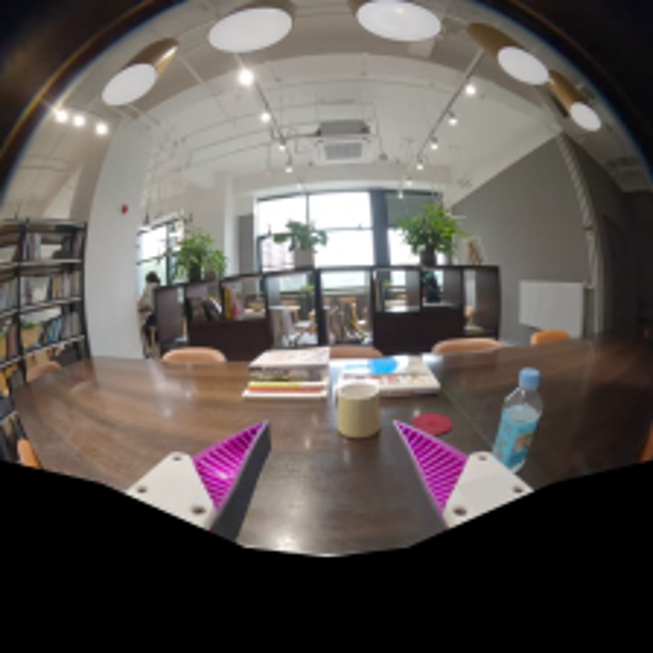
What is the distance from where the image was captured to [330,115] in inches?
130.39

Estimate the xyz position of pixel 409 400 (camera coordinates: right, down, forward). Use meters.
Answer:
(0.210, 0.191, 0.608)

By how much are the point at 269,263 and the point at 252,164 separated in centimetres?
269.2

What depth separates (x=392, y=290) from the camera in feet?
18.848

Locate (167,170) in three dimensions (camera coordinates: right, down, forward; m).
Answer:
(-3.565, -3.464, 3.993)

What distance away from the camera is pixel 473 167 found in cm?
397.8

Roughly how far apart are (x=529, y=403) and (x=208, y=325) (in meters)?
2.059

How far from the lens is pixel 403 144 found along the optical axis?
4220 mm

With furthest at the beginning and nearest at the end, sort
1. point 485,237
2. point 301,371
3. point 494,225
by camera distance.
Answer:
point 485,237 > point 494,225 > point 301,371

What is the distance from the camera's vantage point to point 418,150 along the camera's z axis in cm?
438.4

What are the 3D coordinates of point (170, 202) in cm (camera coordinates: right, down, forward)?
(-443.9, -348.7, 555.5)

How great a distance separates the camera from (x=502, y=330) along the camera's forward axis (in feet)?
13.149

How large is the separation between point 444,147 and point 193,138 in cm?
499.9

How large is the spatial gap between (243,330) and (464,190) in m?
5.669

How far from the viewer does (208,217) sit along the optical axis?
558.3cm

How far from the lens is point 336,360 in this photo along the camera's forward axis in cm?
104.8

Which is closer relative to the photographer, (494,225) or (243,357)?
(243,357)

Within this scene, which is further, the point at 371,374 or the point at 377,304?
the point at 377,304

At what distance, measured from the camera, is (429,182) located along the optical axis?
16.990ft

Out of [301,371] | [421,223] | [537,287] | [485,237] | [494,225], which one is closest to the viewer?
[301,371]

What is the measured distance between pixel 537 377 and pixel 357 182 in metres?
6.455

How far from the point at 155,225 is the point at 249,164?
3.393m

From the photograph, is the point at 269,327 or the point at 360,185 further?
the point at 360,185
